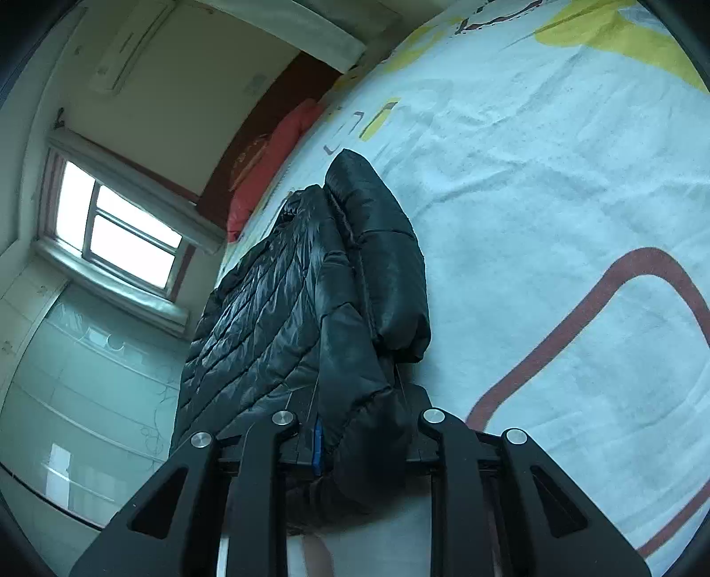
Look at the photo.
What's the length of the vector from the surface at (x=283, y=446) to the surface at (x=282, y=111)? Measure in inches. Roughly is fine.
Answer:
73 inches
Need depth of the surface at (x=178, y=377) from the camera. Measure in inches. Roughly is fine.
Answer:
79 inches
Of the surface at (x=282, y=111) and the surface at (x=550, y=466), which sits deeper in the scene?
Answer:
the surface at (x=282, y=111)
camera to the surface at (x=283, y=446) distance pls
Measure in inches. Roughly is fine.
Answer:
3 inches
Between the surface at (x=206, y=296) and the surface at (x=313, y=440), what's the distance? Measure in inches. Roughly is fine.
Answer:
97 inches
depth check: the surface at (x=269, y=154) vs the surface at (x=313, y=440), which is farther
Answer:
the surface at (x=269, y=154)
